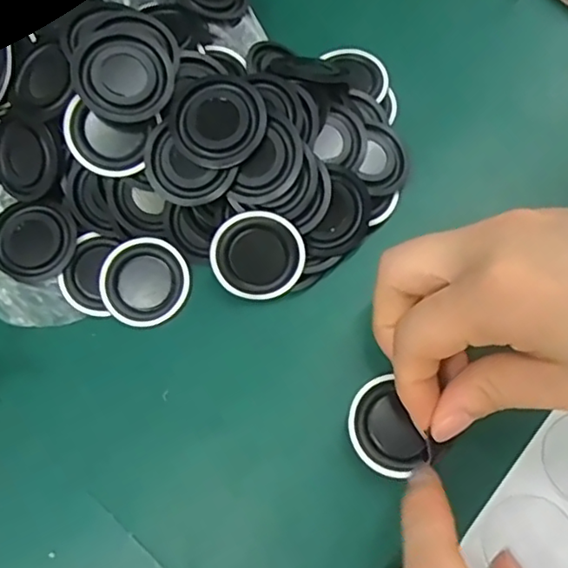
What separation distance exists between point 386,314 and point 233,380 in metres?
0.075

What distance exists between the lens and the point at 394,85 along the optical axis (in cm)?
29.5

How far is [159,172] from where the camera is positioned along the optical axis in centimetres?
24.9

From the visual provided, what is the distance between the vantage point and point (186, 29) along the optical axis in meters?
0.277

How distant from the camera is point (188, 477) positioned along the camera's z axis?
0.818 ft

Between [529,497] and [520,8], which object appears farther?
[520,8]

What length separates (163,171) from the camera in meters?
0.249

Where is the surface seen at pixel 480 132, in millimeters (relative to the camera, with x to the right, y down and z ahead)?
(93, -72, 287)

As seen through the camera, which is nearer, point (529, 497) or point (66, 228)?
point (529, 497)

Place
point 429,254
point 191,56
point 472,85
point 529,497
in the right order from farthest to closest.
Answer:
1. point 472,85
2. point 191,56
3. point 529,497
4. point 429,254

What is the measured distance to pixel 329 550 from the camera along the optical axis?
240 mm

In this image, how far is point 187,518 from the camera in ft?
0.801

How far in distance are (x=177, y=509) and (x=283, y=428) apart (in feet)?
0.175

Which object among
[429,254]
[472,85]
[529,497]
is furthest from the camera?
[472,85]

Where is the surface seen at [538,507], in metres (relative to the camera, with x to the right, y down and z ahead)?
(0.098, 0.086, 0.234)

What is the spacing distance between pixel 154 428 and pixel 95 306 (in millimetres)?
59

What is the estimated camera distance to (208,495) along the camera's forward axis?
24.7 centimetres

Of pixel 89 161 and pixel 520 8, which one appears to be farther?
pixel 520 8

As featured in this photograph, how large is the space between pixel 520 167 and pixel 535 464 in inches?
5.18

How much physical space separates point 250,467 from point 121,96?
0.160 metres

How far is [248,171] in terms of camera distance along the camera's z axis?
248mm

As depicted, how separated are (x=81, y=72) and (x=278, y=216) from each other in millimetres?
96

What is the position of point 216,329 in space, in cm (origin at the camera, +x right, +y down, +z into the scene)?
(-2.9, 2.0, 26.5)
